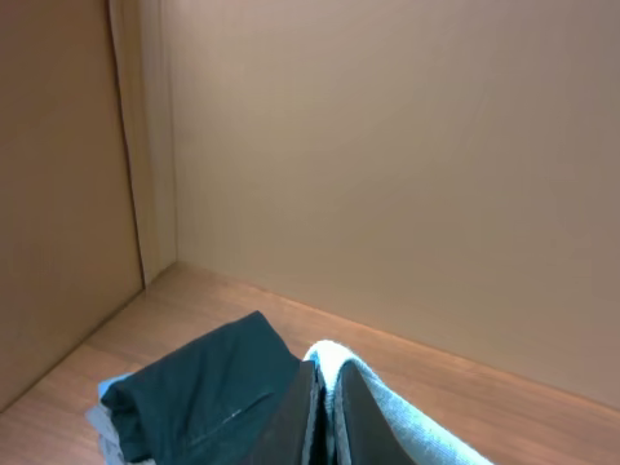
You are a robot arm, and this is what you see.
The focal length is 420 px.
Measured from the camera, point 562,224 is 60 centimeters away.
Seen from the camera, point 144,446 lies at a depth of 51 centimeters.
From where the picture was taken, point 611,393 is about 73 centimeters away.
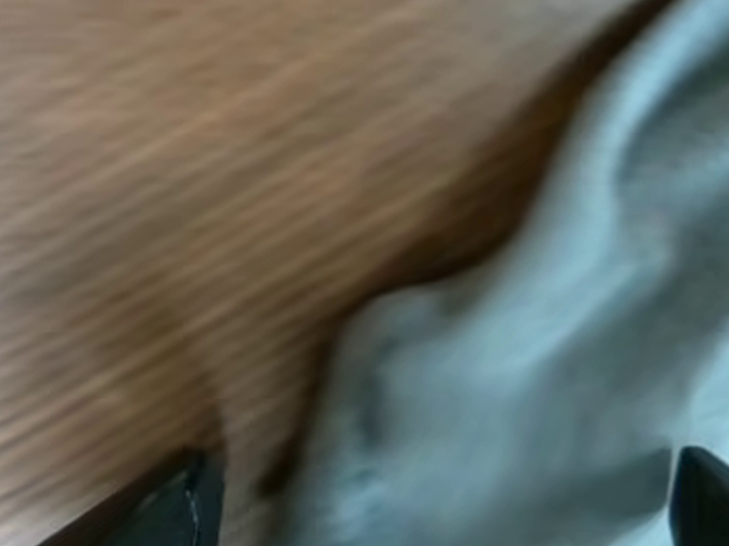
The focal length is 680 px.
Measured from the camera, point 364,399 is 11 centimeters away.
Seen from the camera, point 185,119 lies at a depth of 9 centimeters.
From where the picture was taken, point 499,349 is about 11 centimeters away.
